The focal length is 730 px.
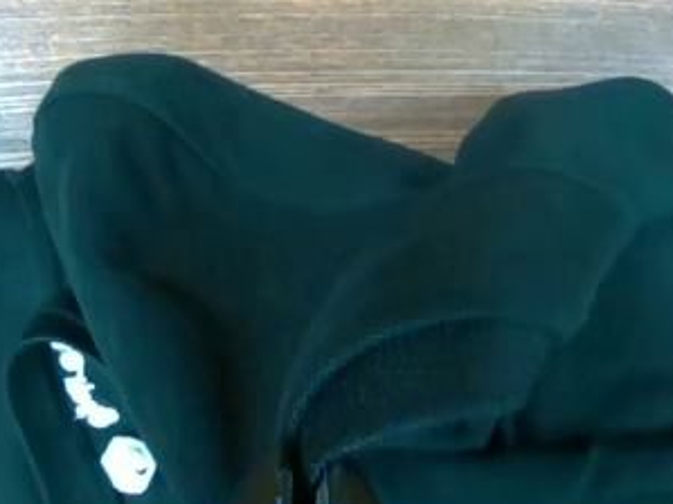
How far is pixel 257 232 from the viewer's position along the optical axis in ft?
0.822

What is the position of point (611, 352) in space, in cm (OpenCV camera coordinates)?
(11.1, 4.0, 30.1)

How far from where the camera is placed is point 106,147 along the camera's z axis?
23.6 centimetres

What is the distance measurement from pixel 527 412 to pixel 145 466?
0.145 meters

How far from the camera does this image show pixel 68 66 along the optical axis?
0.258 meters

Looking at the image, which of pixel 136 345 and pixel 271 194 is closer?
pixel 136 345

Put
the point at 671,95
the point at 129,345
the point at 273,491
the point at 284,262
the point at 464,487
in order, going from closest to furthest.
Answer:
the point at 273,491
the point at 129,345
the point at 284,262
the point at 464,487
the point at 671,95

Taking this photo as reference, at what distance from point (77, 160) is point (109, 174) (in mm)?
11

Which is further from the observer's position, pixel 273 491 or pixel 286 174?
pixel 286 174

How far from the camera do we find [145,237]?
23.7 centimetres

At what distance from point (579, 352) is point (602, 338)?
0.011 meters

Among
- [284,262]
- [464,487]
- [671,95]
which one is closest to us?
[284,262]

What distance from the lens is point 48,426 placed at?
0.780ft

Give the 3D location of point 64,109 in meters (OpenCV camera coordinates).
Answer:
(-0.091, -0.048, 0.238)

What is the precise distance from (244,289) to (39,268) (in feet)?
0.229

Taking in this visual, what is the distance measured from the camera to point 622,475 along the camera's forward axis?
290 mm

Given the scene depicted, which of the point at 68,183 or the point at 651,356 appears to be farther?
the point at 651,356

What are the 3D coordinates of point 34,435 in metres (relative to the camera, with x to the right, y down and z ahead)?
(-0.098, 0.060, 0.236)

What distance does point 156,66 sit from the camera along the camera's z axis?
0.835 ft

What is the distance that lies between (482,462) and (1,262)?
186 mm

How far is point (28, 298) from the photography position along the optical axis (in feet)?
0.795

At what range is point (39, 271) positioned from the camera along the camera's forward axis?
243 mm

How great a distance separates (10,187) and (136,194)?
0.150 ft
